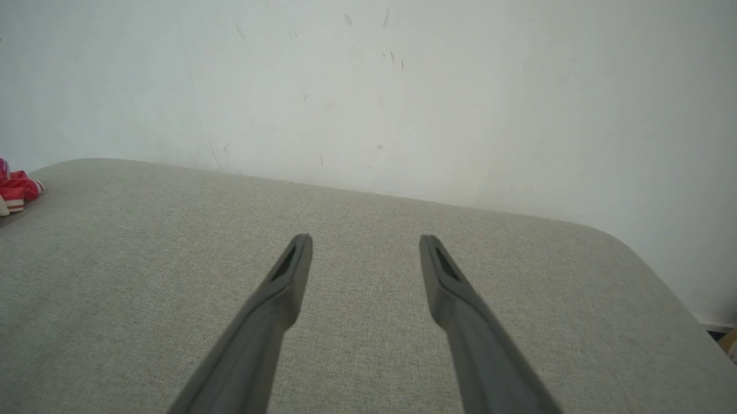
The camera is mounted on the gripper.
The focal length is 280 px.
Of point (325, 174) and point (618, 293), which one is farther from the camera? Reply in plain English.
Measured from the camera, the farther of point (618, 293) and point (325, 174) is point (325, 174).

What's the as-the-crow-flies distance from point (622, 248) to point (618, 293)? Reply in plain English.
Point (622, 248) and point (618, 293) are 15.8 cm apart.

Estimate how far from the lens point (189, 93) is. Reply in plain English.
Relative to the camera, point (189, 93) sits at a depth of 59.8 cm.

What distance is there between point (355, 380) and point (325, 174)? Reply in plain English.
Measured point to point, point (355, 380) and point (325, 174) are 47.6 cm apart.

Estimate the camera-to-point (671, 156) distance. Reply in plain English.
Point (671, 156) is at a depth of 48.3 cm.

